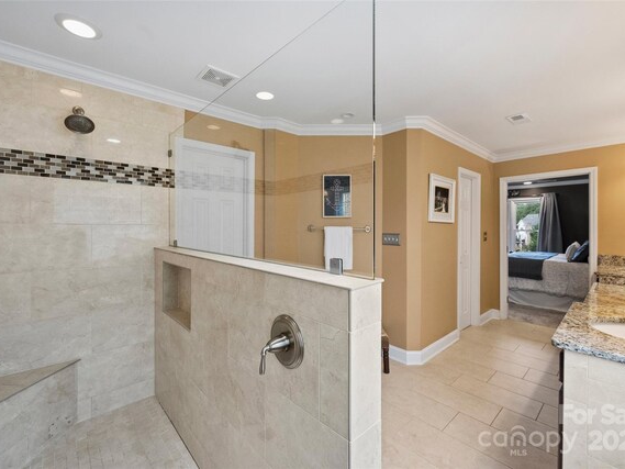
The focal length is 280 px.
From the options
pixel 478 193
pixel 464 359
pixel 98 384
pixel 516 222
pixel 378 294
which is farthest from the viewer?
pixel 516 222

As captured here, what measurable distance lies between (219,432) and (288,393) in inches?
28.4

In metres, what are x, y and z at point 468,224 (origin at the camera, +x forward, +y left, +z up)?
(3.65, -2.07, 0.13)

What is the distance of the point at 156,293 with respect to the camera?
2258mm

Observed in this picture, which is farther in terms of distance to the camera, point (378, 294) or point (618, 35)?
point (618, 35)

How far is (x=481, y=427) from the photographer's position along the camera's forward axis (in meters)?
1.84

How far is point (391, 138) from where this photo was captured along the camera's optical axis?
288 centimetres

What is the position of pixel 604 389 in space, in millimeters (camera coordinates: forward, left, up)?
(1050, -1130, -598)

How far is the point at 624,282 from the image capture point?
2.71 meters

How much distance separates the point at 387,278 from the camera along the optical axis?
291 cm

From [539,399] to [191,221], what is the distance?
3.02m

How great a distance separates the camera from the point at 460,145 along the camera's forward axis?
3.32 metres

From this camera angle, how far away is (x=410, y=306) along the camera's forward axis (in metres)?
2.76

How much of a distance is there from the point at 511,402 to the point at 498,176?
3084mm

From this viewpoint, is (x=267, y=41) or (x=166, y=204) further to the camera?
(x=166, y=204)

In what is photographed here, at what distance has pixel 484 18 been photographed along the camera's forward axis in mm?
1432

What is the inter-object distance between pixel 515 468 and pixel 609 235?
3.10 metres

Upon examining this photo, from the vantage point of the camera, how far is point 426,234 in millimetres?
2849

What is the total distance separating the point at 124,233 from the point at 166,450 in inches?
58.6

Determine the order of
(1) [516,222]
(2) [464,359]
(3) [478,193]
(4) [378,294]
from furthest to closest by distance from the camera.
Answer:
(1) [516,222] → (3) [478,193] → (2) [464,359] → (4) [378,294]

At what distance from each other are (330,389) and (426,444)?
1350 millimetres

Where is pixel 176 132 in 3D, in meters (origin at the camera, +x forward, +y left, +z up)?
(2.34, 1.11, 0.84)
